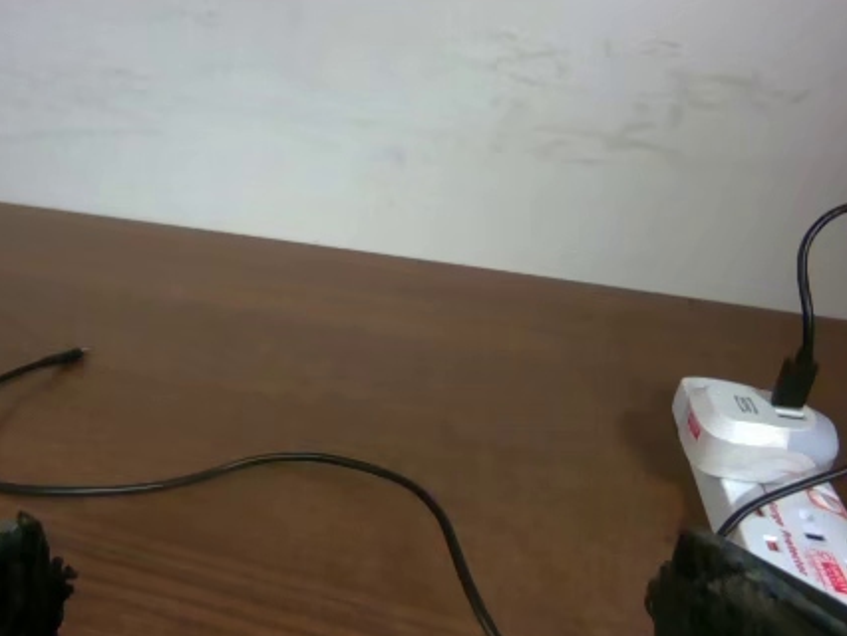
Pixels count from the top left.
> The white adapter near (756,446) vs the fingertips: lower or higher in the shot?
In the shot, the white adapter near (756,446) appears higher than the fingertips.
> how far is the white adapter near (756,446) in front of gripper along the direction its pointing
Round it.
Roughly 8in ahead of the tips.
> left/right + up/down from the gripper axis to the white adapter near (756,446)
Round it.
It's 8in right and 5in down.
